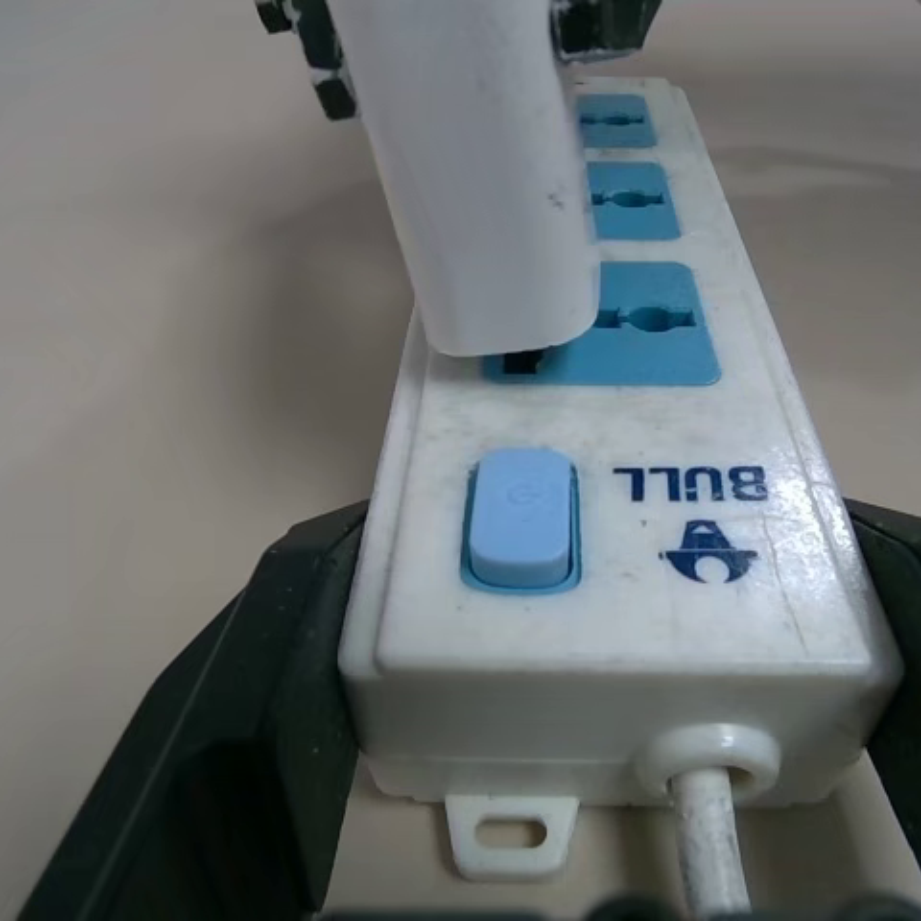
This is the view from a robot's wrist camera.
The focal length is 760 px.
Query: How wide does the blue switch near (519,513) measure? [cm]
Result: Measured across, the blue switch near (519,513) comes to 1.2 cm.
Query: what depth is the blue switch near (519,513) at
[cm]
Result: The camera sees the blue switch near (519,513) at a depth of 8.1 cm.
